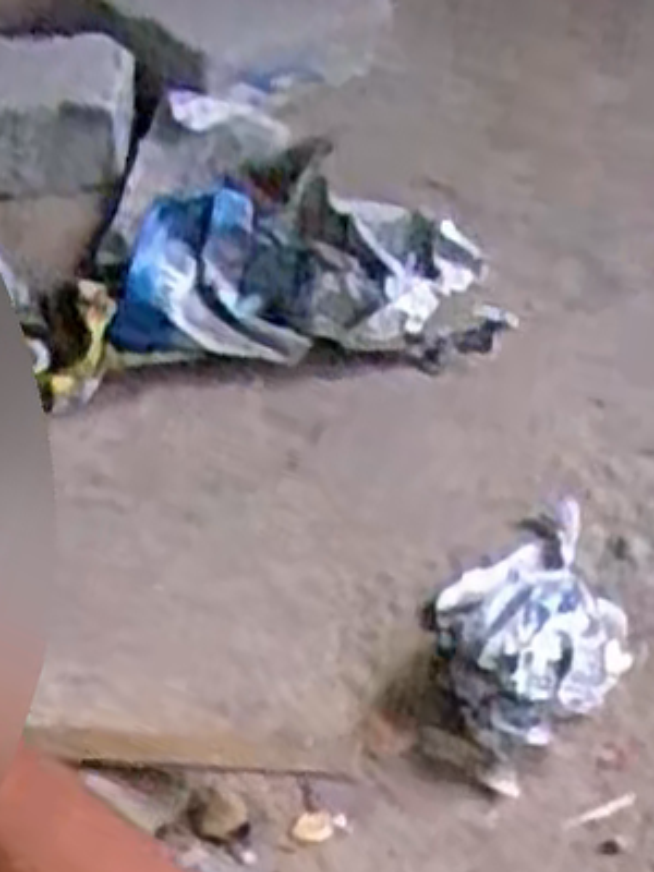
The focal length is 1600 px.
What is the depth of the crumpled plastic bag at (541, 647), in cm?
93.7
